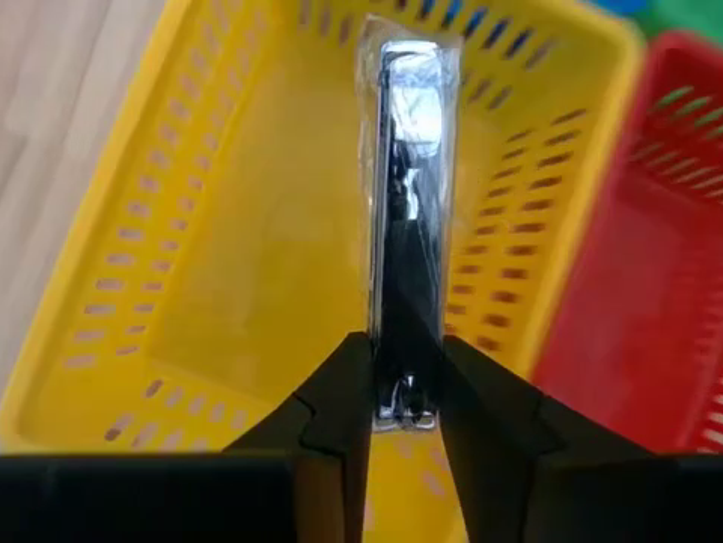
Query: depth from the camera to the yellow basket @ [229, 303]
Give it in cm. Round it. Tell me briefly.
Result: The yellow basket @ [229, 303] sits 16 centimetres from the camera.
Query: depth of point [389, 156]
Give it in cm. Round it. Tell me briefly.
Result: Point [389, 156] sits 9 centimetres from the camera.
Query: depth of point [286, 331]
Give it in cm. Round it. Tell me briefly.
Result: Point [286, 331] sits 17 centimetres from the camera.
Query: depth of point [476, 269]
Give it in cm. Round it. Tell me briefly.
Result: Point [476, 269] sits 16 centimetres from the camera.
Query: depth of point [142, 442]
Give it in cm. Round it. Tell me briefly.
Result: Point [142, 442] sits 13 centimetres from the camera.
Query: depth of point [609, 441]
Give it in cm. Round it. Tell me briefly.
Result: Point [609, 441] sits 6 centimetres from the camera.
